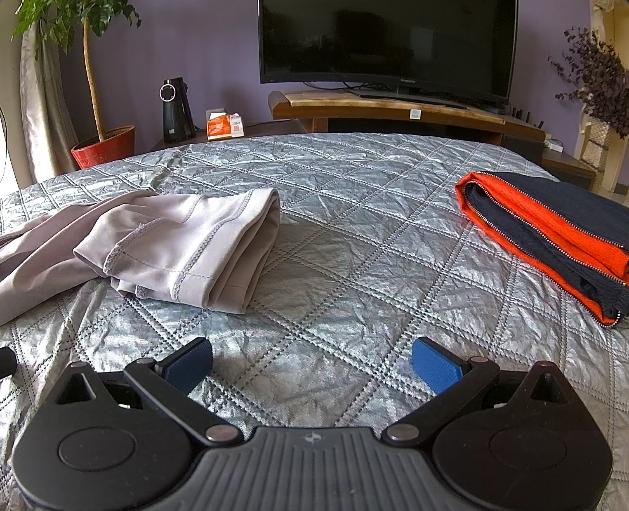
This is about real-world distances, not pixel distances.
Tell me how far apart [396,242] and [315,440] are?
185 millimetres

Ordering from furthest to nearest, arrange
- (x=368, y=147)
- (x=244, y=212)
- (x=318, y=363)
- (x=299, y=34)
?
(x=299, y=34) → (x=368, y=147) → (x=244, y=212) → (x=318, y=363)

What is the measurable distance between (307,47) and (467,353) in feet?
3.052

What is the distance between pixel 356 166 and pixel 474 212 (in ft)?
0.502

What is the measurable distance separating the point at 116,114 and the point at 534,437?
138.3 centimetres

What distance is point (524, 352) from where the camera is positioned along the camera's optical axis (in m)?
0.138

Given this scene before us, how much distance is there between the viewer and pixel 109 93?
2.888ft

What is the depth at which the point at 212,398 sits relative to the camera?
11.7 centimetres

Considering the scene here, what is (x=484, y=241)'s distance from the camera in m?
0.222

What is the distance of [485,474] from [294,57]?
979 millimetres

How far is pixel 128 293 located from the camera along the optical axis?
165mm

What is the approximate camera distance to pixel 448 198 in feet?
0.938

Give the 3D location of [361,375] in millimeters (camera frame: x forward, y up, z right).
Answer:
(128, -54, 21)

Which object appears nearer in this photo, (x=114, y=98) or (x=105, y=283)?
(x=105, y=283)

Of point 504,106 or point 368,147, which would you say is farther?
point 504,106

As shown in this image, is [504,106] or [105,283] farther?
[504,106]

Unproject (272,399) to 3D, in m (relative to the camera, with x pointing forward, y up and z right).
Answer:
(0.118, -0.061, -0.018)

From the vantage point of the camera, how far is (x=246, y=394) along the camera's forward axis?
0.120 metres

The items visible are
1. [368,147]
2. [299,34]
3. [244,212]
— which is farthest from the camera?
[299,34]

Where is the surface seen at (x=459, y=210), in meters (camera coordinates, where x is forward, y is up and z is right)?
(0.266, 0.046, 0.139)

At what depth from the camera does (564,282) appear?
6.64 inches

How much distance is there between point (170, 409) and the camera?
6.1cm

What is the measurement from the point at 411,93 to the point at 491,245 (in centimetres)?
94.5
